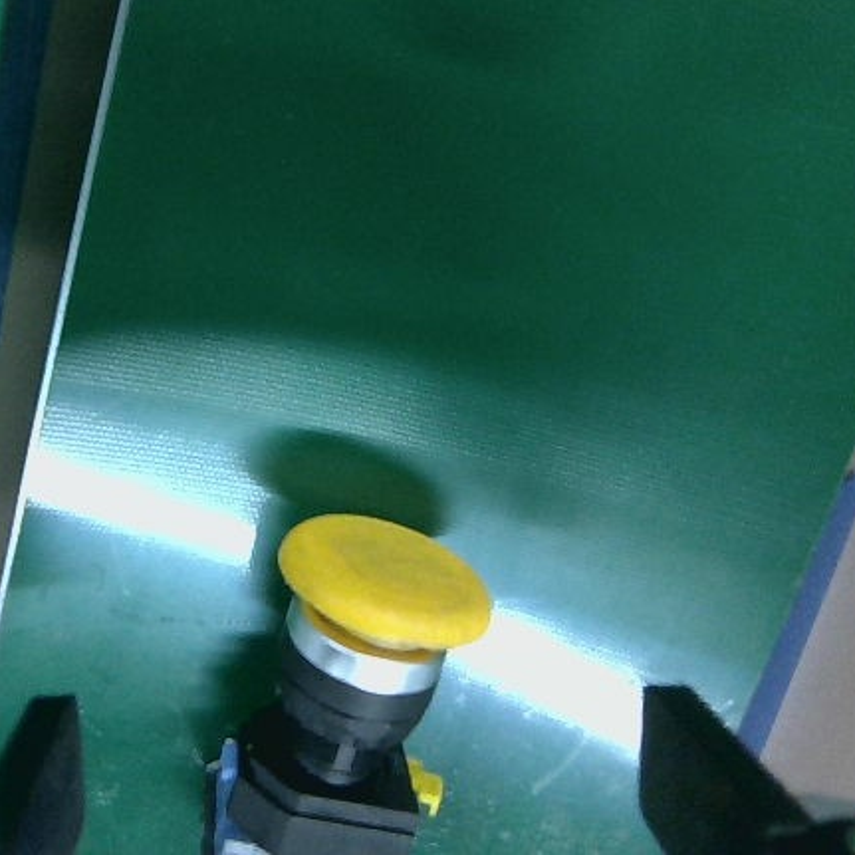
How far should the hand move laterally to line up with the yellow button @ column 371, row 576?
right by 3 millimetres
Per the end effector's camera, does it need to go up or down to point at the yellow button @ column 371, row 576?
up
